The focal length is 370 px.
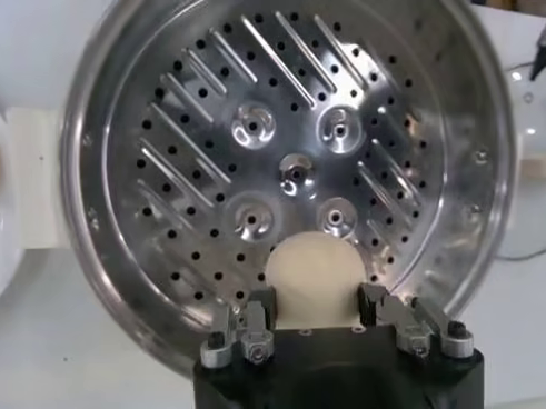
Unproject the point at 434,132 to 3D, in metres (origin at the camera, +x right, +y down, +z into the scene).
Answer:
(0.140, -0.062, 0.308)

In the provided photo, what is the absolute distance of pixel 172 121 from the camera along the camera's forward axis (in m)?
0.273

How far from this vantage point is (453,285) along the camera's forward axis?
0.271 meters

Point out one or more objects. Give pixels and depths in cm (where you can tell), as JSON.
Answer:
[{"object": "perforated tray", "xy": [197, 145], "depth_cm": 27.9}, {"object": "baozi", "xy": [317, 278]}]

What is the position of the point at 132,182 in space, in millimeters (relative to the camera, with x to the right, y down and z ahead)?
(-101, -16, 273)

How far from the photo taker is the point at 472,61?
0.831 ft

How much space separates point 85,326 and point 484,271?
1.389ft

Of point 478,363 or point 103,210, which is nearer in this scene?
point 478,363

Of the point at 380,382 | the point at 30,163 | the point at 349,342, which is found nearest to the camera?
the point at 380,382

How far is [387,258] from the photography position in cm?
32.6

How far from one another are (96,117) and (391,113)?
0.731ft

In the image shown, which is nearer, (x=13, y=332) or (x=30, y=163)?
(x=30, y=163)

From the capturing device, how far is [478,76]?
257 mm

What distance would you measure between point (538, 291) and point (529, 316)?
43mm

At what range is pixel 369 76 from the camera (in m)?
0.298

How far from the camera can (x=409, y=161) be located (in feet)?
1.040

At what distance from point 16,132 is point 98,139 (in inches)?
1.62

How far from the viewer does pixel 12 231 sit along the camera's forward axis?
15.15 inches
